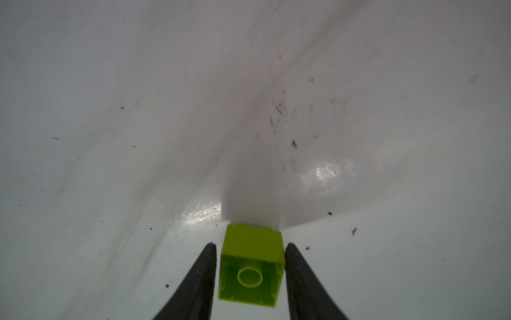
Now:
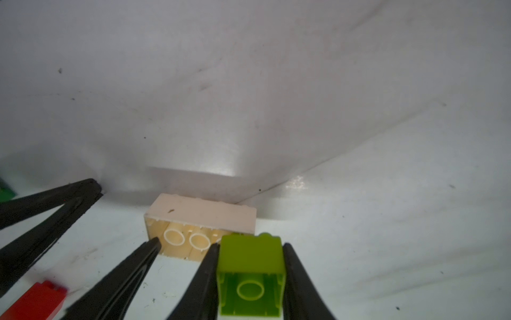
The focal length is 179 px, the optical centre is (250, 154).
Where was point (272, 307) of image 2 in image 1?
moved
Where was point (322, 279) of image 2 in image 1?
[75, 279]
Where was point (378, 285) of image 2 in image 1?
[122, 267]
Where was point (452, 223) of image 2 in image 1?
[92, 175]
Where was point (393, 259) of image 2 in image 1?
[97, 232]
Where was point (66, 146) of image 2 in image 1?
out of view
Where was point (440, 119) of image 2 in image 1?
out of view
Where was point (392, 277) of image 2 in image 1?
[121, 253]
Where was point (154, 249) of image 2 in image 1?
moved
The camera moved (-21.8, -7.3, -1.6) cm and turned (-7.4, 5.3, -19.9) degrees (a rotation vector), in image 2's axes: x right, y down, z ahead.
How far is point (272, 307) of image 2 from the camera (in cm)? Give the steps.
Same point in image 1: it moved, so can't triangulate
Estimated depth ≈ 7.8 cm
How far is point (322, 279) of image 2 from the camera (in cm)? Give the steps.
Same point in image 1: (75, 279)
Lens distortion: small, but non-square pixels can throw off triangulation
Estimated depth ≈ 14.2 cm
